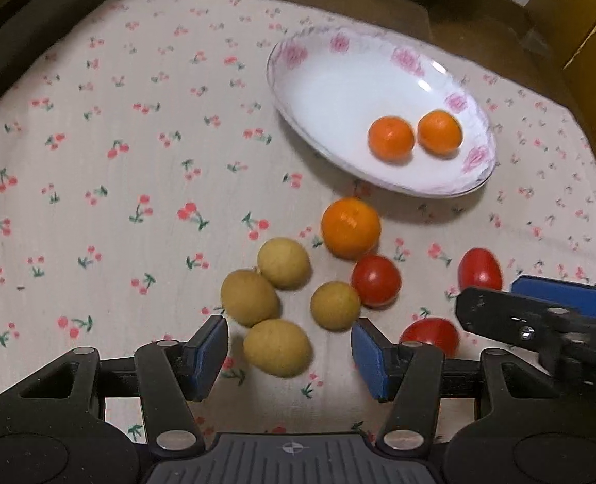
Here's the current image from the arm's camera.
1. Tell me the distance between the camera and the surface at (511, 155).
approx. 12.6 inches
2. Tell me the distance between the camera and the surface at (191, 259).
approx. 8.0 inches
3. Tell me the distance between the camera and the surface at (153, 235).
approx. 8.0 inches
